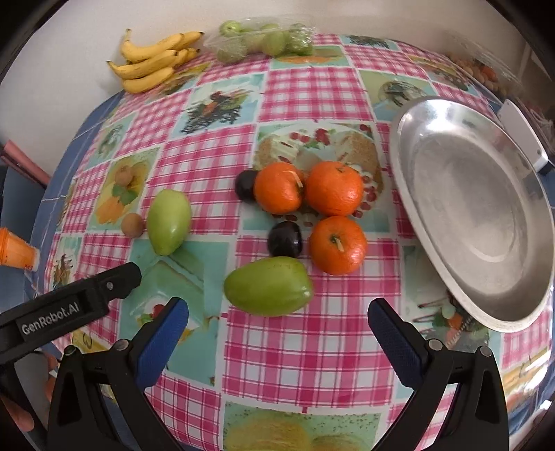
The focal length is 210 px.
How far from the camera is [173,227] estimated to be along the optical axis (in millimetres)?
143

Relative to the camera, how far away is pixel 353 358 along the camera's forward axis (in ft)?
0.38

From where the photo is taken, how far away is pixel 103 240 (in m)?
0.19

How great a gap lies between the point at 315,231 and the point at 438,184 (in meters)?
0.13

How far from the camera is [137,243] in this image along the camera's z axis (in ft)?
0.58

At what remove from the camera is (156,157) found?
0.705 feet

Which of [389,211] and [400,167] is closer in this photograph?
[400,167]

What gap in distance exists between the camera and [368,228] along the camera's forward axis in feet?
0.47

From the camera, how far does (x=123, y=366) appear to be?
0.05m

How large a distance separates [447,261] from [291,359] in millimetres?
134

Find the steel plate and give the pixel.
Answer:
(475, 207)

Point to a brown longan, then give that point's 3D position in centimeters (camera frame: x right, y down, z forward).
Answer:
[133, 224], at (-13.4, -1.3, 16.6)

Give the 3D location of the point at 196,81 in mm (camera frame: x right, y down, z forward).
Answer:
(-132, -259, 263)

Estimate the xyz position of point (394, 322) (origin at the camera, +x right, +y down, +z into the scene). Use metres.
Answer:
(0.050, 0.035, 0.075)

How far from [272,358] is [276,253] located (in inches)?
2.80

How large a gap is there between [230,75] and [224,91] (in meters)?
0.04

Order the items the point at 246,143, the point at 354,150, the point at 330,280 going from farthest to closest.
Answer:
the point at 246,143, the point at 354,150, the point at 330,280

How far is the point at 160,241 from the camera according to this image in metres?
0.14

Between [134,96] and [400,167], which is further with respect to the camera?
[134,96]

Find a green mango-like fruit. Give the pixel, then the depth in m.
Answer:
(267, 286), 0.114 m
